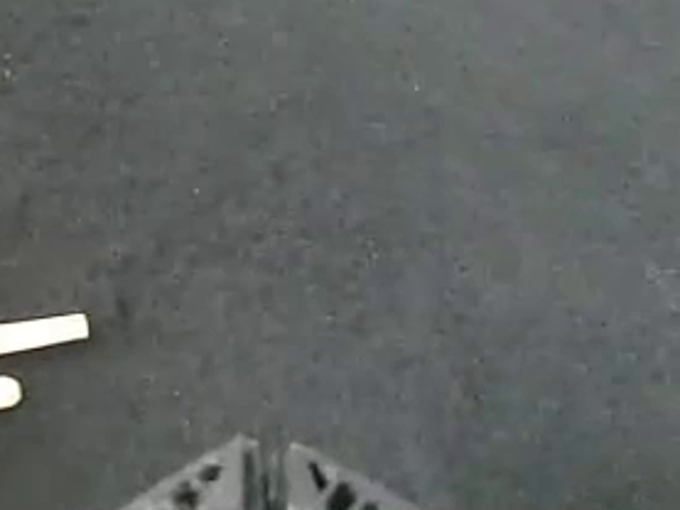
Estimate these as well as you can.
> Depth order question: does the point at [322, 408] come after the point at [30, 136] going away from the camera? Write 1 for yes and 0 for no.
0
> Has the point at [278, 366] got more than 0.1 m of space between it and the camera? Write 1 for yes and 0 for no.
1
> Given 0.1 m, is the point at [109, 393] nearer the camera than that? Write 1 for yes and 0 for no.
0
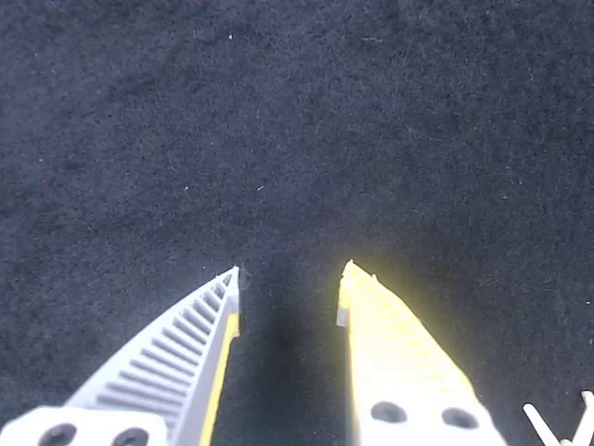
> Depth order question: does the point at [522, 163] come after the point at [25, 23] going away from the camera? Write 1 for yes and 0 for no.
1
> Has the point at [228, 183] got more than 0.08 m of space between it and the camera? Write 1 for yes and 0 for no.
1
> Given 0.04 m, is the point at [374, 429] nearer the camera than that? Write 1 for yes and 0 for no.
0
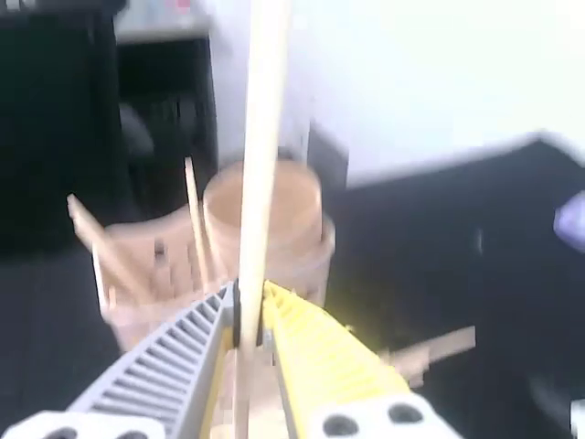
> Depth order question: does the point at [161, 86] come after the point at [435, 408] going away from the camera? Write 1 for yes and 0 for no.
1
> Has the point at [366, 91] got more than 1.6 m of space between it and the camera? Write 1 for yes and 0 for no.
0
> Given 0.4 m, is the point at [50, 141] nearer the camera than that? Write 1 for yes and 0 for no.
0
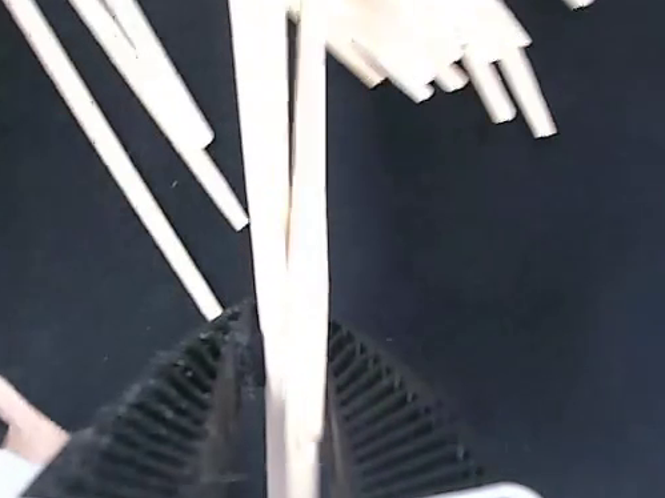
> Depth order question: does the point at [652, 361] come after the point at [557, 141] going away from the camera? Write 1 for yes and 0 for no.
1
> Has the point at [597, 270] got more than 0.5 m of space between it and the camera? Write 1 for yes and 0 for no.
0
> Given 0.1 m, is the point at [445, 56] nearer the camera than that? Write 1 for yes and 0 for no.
0
